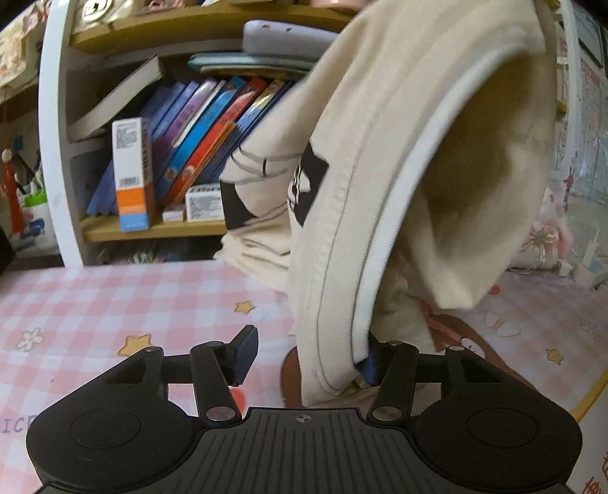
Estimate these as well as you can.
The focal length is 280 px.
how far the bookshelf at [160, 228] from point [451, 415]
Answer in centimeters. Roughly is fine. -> Roughly 35cm
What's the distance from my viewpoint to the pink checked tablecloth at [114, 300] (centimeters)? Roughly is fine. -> Roughly 24cm
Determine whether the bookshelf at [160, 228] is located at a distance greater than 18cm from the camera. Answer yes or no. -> Yes
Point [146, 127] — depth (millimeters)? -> Roughly 277mm
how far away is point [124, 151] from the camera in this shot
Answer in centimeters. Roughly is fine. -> Roughly 26cm
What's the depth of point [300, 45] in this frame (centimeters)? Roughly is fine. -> Roughly 25cm
